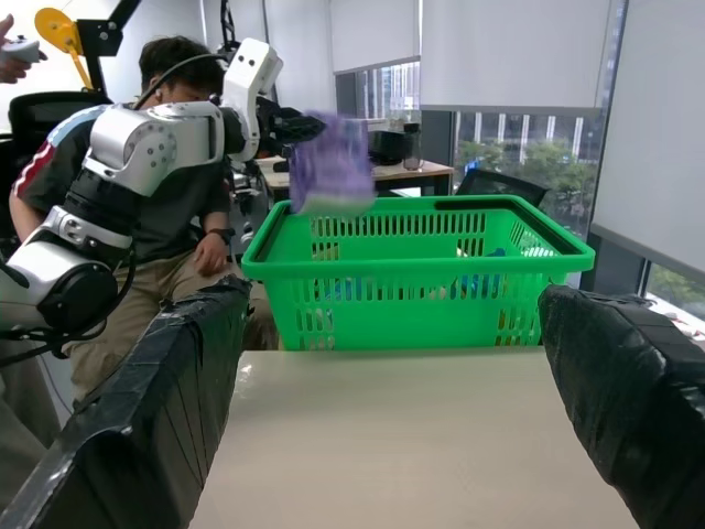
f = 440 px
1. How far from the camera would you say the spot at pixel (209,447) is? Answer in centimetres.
7.7 centimetres
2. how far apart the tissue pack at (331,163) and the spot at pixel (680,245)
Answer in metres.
0.708 metres
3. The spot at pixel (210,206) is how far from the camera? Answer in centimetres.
119.2 centimetres
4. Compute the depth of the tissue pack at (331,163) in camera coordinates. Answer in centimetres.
55.8 centimetres
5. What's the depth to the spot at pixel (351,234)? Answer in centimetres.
72.1 centimetres
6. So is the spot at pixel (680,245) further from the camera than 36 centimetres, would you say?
yes
